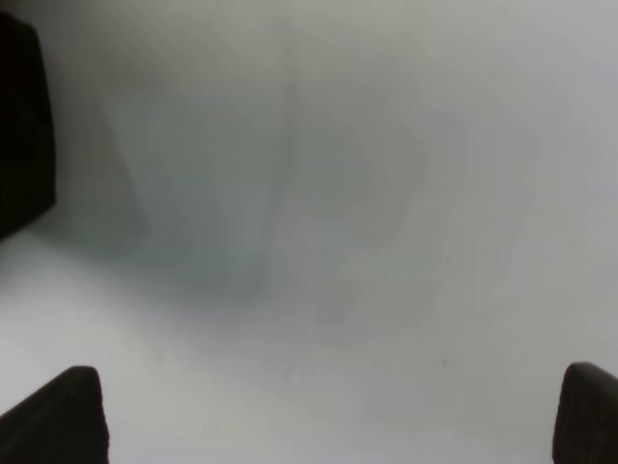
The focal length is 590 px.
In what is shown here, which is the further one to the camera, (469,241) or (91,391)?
(469,241)

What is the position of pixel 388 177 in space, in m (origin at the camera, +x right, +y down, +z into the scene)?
(0.027, -0.020, 0.206)

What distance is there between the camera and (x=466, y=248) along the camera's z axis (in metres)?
0.21

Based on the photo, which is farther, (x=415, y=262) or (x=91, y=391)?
(x=415, y=262)

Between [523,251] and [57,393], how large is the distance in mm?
159

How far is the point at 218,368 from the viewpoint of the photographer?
8.75 inches

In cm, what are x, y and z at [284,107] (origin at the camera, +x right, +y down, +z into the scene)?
(-0.9, -4.4, 20.5)

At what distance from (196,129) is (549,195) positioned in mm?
124

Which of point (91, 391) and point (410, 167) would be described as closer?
point (91, 391)

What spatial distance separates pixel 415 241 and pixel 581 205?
2.22 inches

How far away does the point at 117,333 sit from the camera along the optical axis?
0.736 feet

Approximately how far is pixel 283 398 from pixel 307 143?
9.5 cm

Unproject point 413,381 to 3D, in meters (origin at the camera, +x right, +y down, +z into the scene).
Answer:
(0.037, 0.054, 0.216)

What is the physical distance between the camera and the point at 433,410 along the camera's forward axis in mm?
217

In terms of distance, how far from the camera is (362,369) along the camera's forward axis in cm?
21.7

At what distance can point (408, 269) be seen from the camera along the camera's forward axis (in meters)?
0.21

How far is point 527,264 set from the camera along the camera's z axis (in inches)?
8.09

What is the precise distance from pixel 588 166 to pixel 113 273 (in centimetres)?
17.2

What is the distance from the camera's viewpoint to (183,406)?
226 millimetres

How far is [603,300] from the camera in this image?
205 mm

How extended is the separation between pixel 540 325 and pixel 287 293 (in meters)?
0.09
